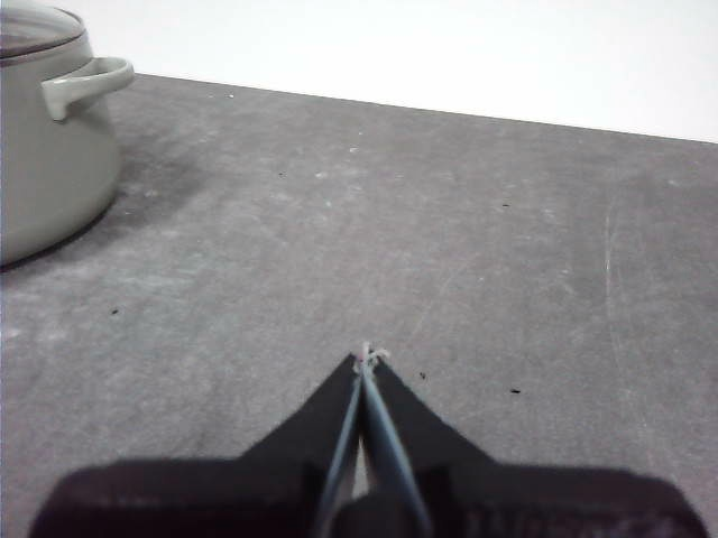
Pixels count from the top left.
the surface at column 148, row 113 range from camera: 0.625 m
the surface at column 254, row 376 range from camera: 0.283 m
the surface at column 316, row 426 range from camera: 0.090 m
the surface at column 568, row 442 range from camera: 0.261 m
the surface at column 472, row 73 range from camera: 0.696 m
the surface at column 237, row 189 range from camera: 0.474 m
